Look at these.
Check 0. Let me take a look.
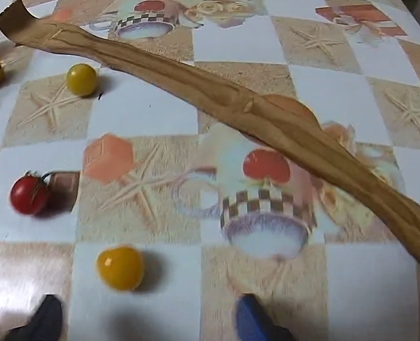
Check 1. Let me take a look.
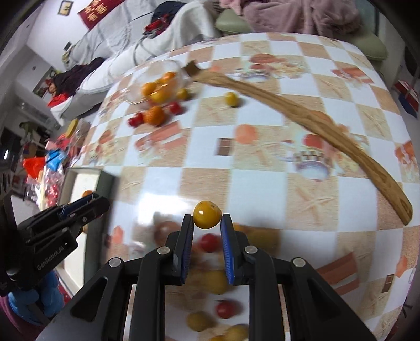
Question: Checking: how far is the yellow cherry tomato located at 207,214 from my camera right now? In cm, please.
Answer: Around 11.6 cm.

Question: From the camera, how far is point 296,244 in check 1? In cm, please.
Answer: Around 13.9 cm.

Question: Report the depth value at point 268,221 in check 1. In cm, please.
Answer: That's 15.8 cm.

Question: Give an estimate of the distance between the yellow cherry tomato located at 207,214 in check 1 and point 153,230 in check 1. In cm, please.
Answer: I get 12.2 cm.

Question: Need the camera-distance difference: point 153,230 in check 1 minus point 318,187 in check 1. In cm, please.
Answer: 5.6 cm, approximately.

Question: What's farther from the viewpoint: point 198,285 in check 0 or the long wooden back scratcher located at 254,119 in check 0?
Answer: The long wooden back scratcher located at 254,119 in check 0.

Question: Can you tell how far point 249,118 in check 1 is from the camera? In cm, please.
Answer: It's roughly 20.4 cm from the lens.

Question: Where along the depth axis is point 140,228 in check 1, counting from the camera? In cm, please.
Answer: About 21.2 cm.

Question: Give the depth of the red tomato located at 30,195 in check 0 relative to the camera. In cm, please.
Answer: The red tomato located at 30,195 in check 0 sits about 13.5 cm away.

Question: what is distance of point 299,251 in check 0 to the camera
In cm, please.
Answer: It's about 14.6 cm away.

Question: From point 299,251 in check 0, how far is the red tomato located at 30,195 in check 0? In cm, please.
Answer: Looks like 14.2 cm.

